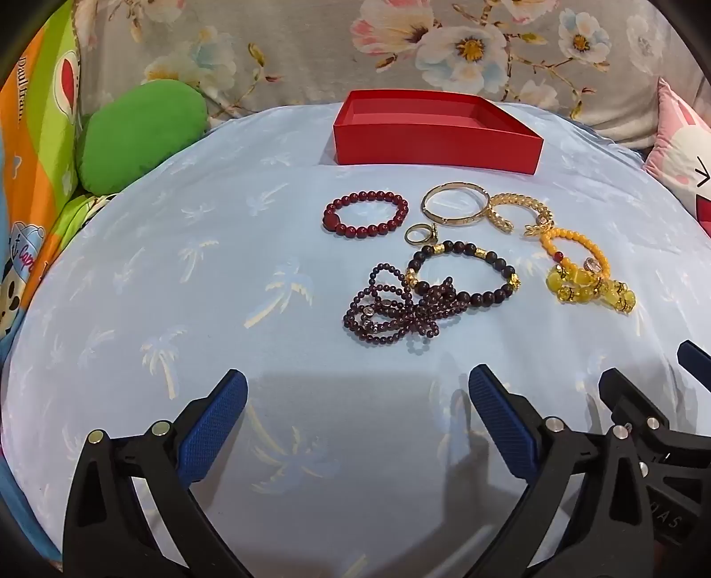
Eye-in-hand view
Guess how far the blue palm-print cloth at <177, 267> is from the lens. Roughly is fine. Roughly 19 cm
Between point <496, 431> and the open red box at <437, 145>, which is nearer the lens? Point <496, 431>
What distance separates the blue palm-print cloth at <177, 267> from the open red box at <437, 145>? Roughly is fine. Roughly 26 cm
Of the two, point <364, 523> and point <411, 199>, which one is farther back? Point <411, 199>
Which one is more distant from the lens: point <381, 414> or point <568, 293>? Point <568, 293>
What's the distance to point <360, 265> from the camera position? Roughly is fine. Roughly 17 cm
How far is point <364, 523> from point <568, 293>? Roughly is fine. Roughly 17 cm
